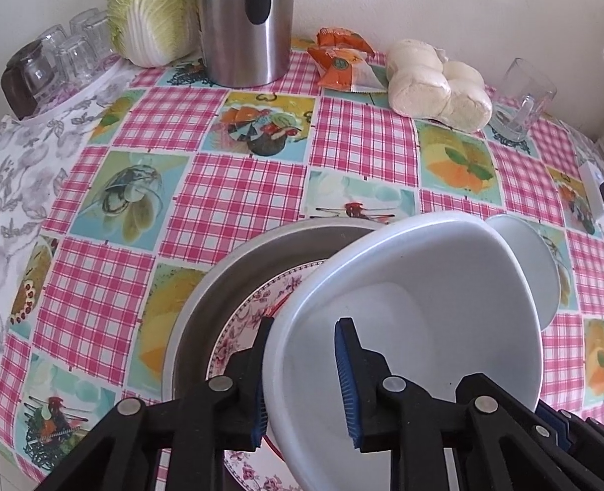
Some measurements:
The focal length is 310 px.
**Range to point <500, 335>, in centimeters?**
11 cm

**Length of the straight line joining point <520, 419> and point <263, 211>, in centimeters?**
26 cm

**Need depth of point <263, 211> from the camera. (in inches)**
11 in

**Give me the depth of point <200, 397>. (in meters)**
0.07 m

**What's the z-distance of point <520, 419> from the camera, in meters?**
0.08 m

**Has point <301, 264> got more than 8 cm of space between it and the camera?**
Yep

